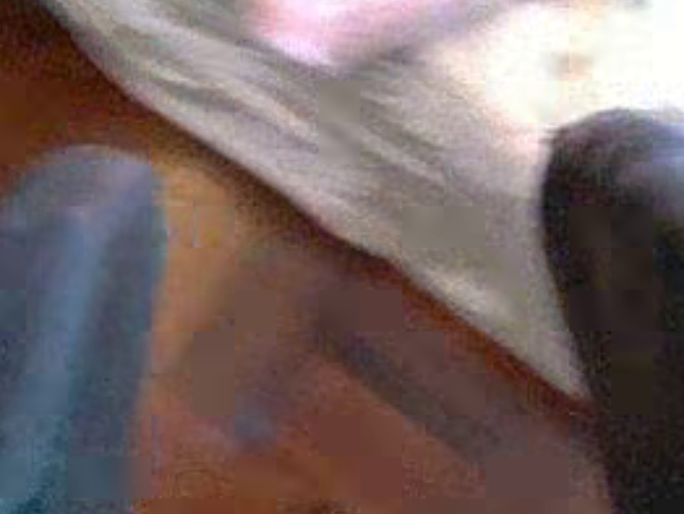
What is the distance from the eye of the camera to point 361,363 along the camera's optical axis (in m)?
0.696

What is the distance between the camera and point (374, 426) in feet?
2.270

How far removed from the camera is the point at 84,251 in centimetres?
7.3

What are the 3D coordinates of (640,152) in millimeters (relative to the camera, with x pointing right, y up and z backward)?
(23, 8, -83)

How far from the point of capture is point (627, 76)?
0.294m

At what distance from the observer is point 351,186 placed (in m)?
0.462

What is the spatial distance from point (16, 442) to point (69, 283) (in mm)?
13

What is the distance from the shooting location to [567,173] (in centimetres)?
9.4

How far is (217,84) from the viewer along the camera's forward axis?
0.452 metres

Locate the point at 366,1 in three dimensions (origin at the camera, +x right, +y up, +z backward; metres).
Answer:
(0.006, 0.072, -0.299)

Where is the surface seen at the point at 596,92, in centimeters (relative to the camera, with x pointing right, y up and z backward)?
(7.1, 4.6, -29.8)

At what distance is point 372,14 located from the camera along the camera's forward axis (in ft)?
1.011

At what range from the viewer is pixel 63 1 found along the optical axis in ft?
1.504

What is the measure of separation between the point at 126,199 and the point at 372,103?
0.297 metres
